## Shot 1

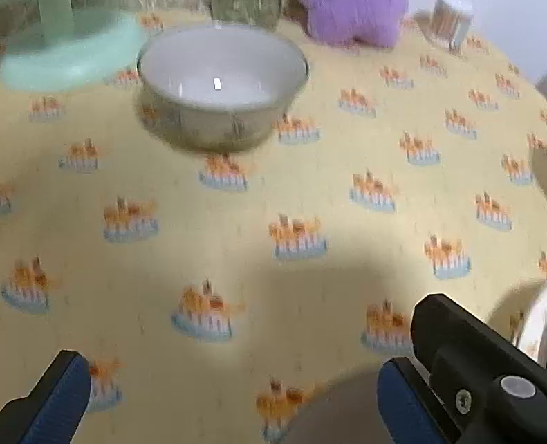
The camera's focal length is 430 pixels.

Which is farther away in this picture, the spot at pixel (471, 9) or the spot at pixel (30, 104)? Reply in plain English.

Comparing how far the spot at pixel (471, 9) and the spot at pixel (30, 104) are from the camera, the farther is the spot at pixel (471, 9).

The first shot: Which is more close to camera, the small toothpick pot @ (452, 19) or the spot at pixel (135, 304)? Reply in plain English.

Checking the small toothpick pot @ (452, 19) against the spot at pixel (135, 304), the one with less depth is the spot at pixel (135, 304).

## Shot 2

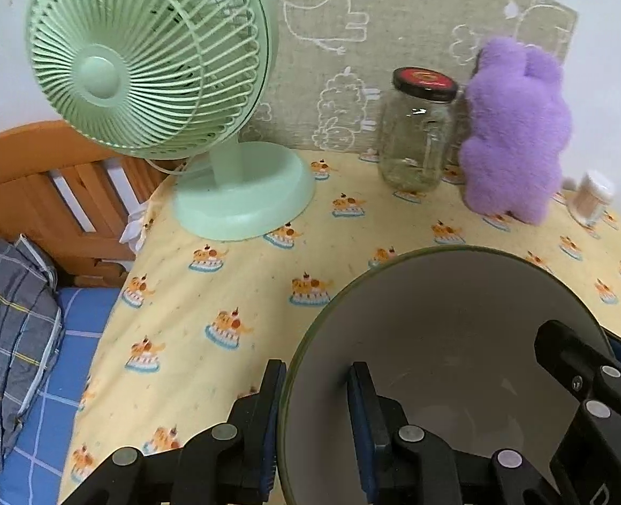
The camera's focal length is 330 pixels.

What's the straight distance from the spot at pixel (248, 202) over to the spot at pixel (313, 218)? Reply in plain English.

Going straight from the spot at pixel (248, 202) to the spot at pixel (313, 218) covers 0.074 m.

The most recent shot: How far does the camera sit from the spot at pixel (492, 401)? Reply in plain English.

The spot at pixel (492, 401) lies at roughly 0.122 m from the camera.

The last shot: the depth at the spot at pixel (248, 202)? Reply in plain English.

The estimated depth of the spot at pixel (248, 202) from the camera is 0.352 m.

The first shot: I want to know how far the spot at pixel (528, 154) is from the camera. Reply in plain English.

The depth of the spot at pixel (528, 154) is 0.407 m.

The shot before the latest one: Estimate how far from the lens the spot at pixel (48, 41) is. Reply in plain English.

The spot at pixel (48, 41) is at a depth of 0.376 m.

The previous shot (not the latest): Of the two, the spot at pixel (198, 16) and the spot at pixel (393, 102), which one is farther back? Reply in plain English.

From the camera's viewpoint, the farther of the spot at pixel (198, 16) and the spot at pixel (393, 102) is the spot at pixel (198, 16).

